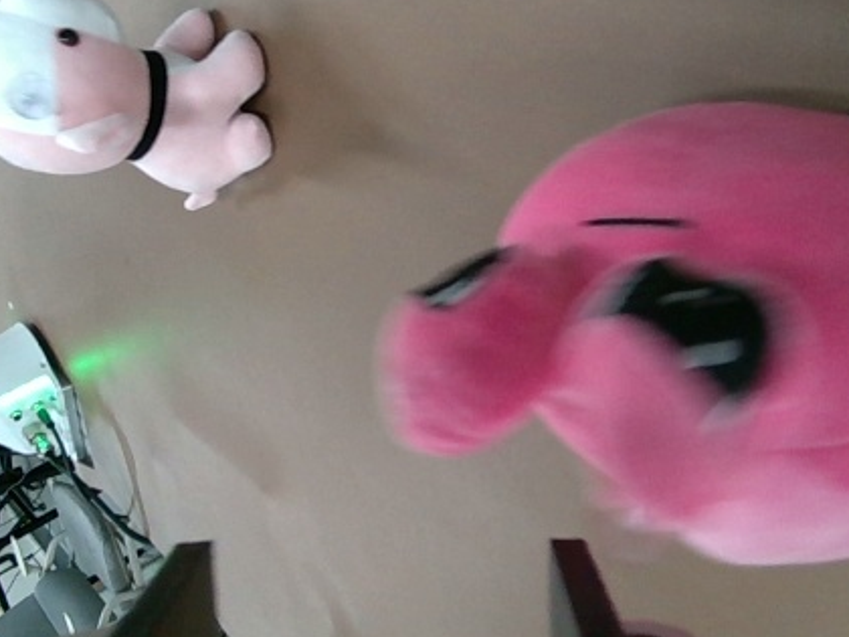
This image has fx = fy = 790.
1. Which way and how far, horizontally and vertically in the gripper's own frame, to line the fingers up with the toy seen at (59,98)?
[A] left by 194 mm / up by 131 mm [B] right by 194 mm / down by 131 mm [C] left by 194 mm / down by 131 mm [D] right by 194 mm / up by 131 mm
[A] left by 194 mm / up by 131 mm
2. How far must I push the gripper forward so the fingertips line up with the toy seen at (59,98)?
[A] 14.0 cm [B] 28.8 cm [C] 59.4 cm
[B] 28.8 cm
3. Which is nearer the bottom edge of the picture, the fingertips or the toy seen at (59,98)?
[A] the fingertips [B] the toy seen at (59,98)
[A] the fingertips
